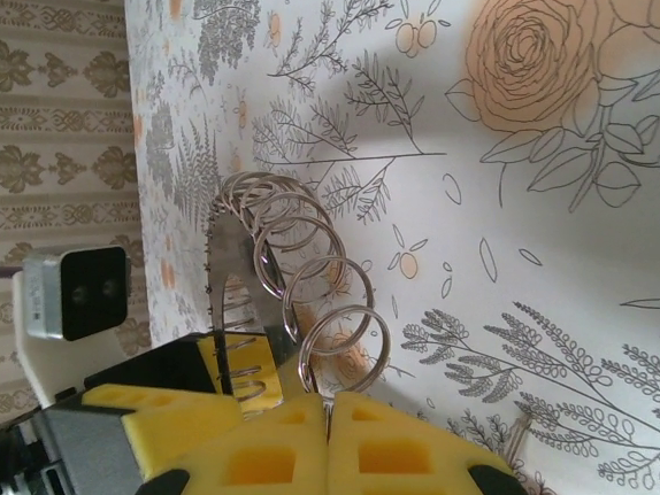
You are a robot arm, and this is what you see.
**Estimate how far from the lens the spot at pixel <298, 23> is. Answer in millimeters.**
209 mm

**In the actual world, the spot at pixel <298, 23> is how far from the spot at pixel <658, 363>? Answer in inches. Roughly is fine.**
8 in

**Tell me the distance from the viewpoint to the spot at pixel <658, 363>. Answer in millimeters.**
96 mm

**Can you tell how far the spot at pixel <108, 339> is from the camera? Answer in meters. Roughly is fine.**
0.23 m

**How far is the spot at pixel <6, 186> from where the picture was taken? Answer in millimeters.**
632 mm

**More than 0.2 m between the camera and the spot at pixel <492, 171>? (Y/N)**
N

